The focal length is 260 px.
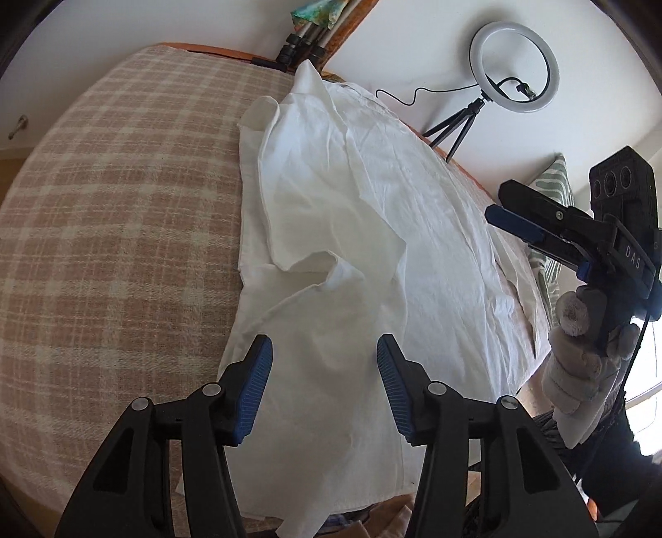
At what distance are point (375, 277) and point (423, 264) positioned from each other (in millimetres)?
105

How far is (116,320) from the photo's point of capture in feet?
0.336

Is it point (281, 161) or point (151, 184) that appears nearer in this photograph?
point (151, 184)

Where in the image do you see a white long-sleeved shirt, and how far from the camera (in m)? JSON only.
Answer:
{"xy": [372, 232], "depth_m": 0.193}

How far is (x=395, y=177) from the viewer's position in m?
0.309

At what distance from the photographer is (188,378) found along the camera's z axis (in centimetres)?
11.5

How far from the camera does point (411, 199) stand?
30.6cm

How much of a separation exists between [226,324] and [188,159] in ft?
0.441

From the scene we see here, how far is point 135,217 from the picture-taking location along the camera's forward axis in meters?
0.127

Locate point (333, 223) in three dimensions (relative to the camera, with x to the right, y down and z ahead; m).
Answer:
(0.006, -0.039, 0.190)

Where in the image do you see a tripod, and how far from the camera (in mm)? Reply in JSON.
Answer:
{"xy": [456, 123], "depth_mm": 459}

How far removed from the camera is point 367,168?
26.9cm

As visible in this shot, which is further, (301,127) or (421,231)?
(421,231)

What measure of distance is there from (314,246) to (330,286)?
1.54 inches

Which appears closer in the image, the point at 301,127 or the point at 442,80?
the point at 301,127

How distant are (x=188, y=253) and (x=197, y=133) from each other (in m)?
0.127

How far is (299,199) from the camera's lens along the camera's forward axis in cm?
18.9

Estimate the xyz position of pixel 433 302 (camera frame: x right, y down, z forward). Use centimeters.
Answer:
(10.4, 2.7, 23.0)

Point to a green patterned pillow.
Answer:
(555,182)

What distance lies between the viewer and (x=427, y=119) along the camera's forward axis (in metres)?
0.526

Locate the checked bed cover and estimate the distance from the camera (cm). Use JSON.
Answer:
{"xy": [116, 232], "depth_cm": 11.7}
